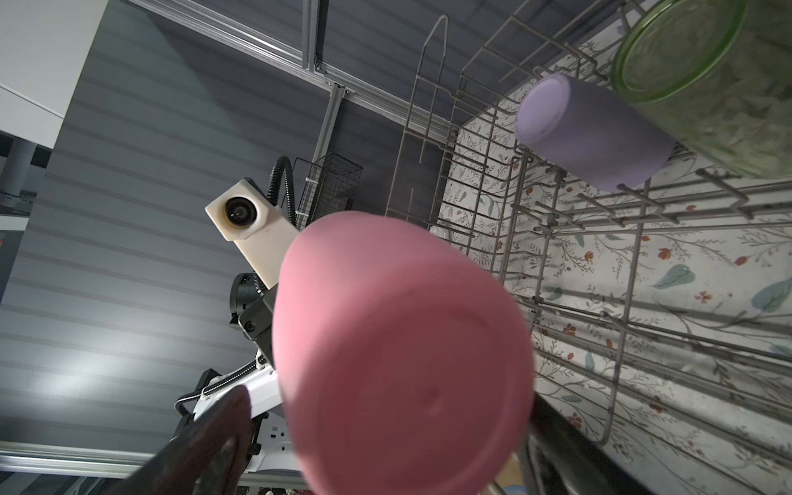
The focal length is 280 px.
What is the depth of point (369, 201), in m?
0.835
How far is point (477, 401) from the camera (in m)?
0.062
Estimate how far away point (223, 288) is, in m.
0.725
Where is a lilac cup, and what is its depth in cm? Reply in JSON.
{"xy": [578, 126], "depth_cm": 23.8}
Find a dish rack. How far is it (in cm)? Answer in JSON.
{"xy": [647, 277], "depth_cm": 29.3}
